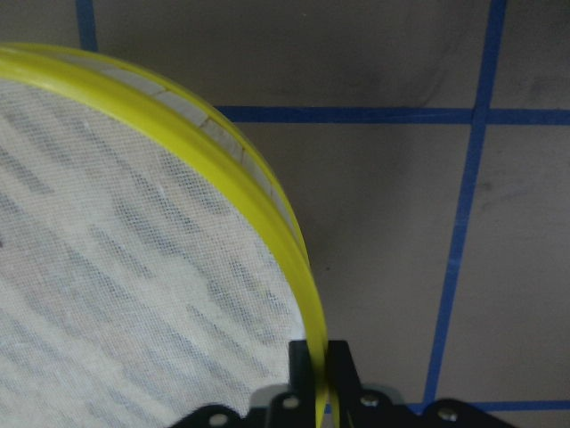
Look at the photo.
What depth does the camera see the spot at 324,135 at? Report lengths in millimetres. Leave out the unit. 265
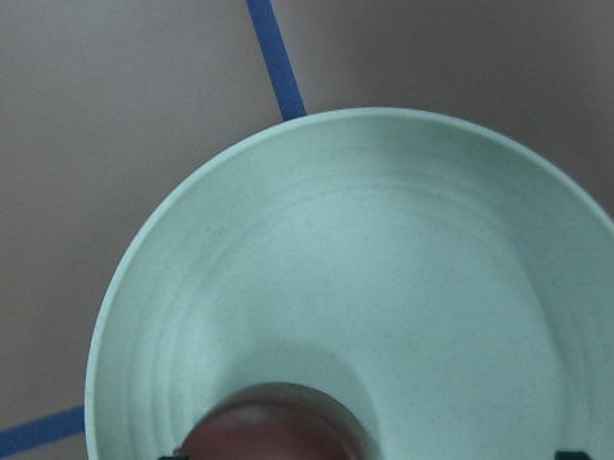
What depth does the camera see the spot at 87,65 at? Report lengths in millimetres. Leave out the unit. 261
